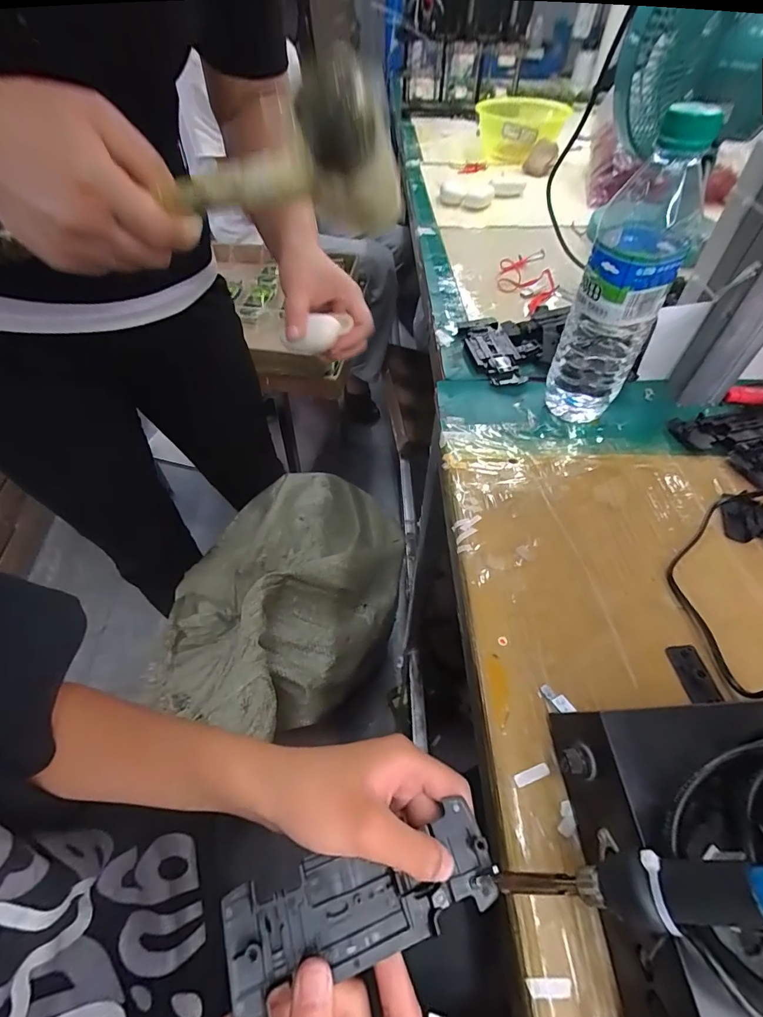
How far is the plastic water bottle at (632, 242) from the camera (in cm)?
35.5
